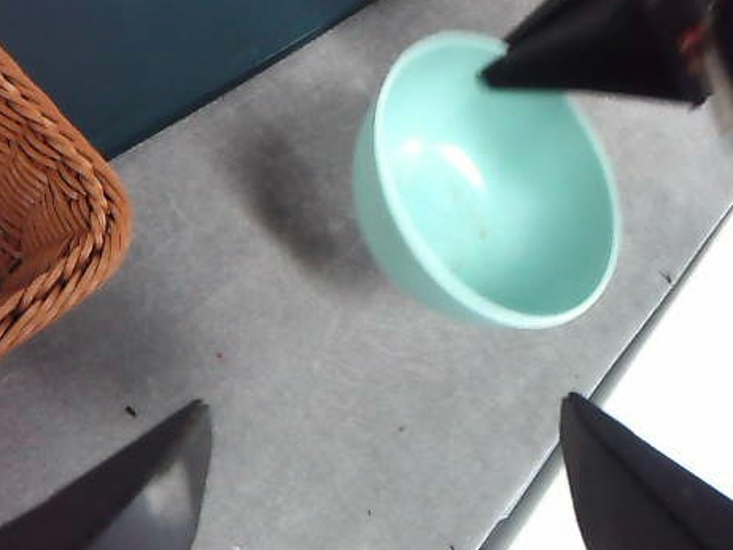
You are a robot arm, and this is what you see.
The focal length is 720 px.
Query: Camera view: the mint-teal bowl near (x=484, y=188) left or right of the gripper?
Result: right
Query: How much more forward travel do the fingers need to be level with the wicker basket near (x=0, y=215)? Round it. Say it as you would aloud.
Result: eighteen centimetres
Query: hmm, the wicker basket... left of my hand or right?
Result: left
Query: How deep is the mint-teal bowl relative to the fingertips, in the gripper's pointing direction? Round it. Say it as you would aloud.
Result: twenty-four centimetres
